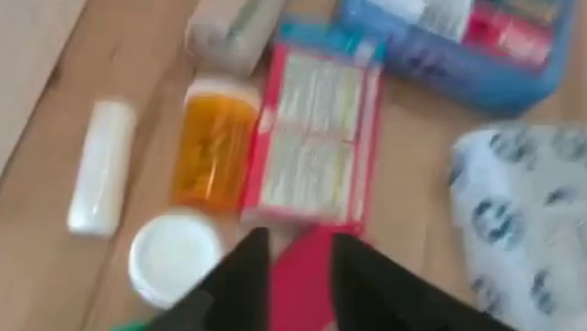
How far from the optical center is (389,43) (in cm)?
29.9

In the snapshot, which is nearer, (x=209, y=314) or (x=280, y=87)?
(x=209, y=314)

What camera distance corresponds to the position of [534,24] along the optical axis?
31.6 cm

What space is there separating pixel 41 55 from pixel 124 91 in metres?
0.053

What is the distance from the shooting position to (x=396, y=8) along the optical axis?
0.294 meters

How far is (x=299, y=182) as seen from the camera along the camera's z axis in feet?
0.866

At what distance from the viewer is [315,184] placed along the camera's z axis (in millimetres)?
266

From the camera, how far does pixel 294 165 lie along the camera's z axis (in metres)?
0.267

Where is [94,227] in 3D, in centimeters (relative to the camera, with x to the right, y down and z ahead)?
(-11.4, 3.6, 23.6)

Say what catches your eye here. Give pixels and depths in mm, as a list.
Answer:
- red tube (298, 307): 231 mm
- white stick (101, 168): 245 mm
- orange vial (215, 142): 258 mm
- white cap (174, 258): 199 mm

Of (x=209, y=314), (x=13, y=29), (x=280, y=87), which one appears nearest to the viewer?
(x=209, y=314)

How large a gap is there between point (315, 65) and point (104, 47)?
147 mm

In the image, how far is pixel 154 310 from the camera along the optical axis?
0.248 metres

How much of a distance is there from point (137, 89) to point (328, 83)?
129 mm

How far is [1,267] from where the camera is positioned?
0.236m

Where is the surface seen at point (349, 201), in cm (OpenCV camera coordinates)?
(3.4, 2.2, 26.8)

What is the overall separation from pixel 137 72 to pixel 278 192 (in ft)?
0.427

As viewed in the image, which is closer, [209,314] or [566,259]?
[209,314]
